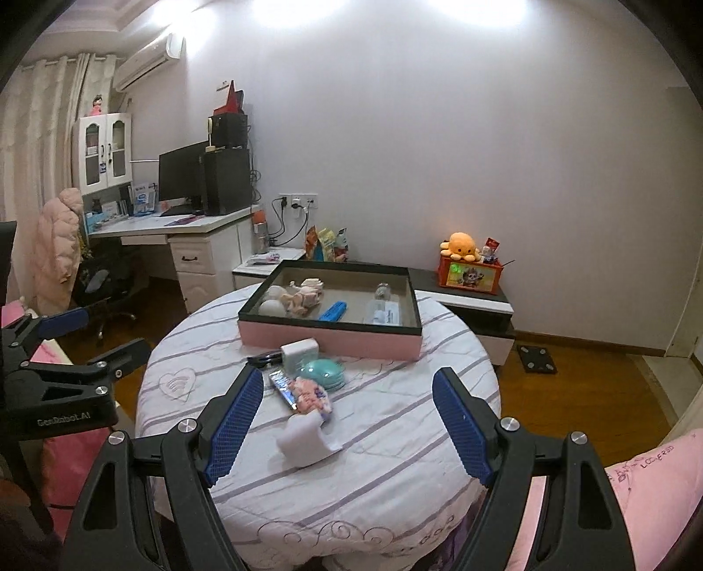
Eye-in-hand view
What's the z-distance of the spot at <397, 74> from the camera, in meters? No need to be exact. approximately 1.04 meters
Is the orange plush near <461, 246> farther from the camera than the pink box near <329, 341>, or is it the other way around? the orange plush
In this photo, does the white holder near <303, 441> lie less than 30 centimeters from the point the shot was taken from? yes
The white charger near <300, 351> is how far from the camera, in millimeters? approximately 359 millimeters
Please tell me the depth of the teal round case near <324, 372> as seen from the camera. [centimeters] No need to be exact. approximately 34 centimeters
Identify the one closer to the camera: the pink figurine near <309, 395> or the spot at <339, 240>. the pink figurine near <309, 395>
